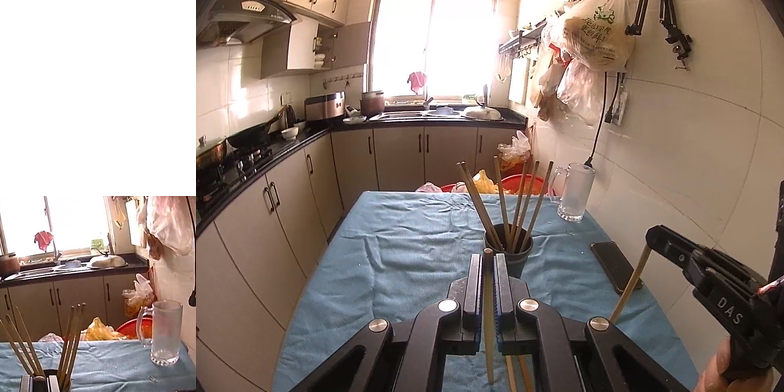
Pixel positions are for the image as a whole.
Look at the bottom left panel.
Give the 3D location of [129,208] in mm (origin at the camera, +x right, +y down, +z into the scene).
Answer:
(300, -717, 1725)

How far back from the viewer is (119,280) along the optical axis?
158.4cm

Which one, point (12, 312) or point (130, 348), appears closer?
point (130, 348)

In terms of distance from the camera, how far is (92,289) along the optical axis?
5.258ft

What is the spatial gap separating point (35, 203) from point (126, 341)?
75.14 inches

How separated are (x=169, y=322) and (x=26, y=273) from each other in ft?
5.187

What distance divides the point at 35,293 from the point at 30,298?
57 mm

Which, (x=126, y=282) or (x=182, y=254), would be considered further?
(x=126, y=282)

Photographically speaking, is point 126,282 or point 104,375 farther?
point 126,282

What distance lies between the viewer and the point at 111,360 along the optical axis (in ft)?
1.899

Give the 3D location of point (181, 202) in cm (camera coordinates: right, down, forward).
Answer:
(30.6, -31.6, 67.2)

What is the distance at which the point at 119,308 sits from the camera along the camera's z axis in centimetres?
163.1

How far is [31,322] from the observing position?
1679 millimetres

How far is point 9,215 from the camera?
6.872 ft

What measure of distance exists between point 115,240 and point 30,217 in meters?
0.912

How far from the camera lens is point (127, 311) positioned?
1.423 meters

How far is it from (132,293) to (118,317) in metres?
0.310

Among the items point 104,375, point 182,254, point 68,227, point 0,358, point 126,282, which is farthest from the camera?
point 68,227

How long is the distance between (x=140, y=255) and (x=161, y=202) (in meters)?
1.102

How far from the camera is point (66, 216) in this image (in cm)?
210.9

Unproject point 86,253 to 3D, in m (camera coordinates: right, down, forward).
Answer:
(-0.108, -0.409, 2.186)

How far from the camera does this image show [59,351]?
2.081 ft

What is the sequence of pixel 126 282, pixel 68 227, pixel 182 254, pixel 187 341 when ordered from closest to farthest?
pixel 182 254, pixel 187 341, pixel 126 282, pixel 68 227
